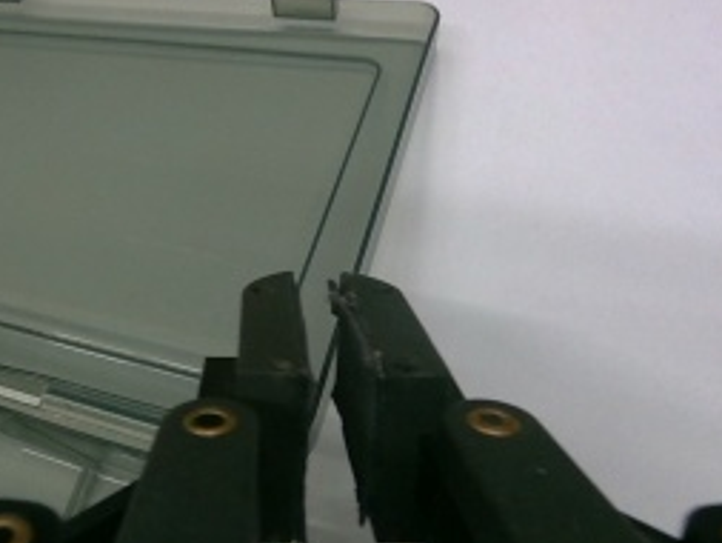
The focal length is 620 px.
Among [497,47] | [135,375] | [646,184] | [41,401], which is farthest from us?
[497,47]

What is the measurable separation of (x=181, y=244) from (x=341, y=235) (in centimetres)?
4.1

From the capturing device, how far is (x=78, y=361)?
0.465ft

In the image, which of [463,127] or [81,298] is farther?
[463,127]

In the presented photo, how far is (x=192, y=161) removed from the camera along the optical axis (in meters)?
0.17

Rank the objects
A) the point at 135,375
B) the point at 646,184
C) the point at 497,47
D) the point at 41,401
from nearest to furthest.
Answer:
the point at 41,401 → the point at 135,375 → the point at 646,184 → the point at 497,47

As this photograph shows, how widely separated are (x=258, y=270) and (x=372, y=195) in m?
0.04

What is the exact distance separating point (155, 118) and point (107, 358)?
0.08m

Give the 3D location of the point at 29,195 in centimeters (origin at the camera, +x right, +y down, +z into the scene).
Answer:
(-9.5, -2.2, 16.7)

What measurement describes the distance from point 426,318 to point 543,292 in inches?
1.05

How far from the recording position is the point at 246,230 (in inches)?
6.24

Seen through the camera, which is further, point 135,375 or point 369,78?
point 369,78

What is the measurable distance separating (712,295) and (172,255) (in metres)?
0.12

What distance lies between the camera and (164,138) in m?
0.17

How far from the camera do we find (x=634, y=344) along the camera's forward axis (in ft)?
0.47

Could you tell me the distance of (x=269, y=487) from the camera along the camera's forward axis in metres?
0.07

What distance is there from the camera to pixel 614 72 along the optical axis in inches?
6.94

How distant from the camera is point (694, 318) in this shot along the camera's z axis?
0.471ft

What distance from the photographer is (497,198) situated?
161 millimetres

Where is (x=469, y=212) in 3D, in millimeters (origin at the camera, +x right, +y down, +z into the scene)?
(26, -14, 160)

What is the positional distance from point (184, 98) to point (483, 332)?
4.36 inches

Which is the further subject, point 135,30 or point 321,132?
point 135,30

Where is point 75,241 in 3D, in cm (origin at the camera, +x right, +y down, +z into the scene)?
(-7.7, -0.8, 15.9)
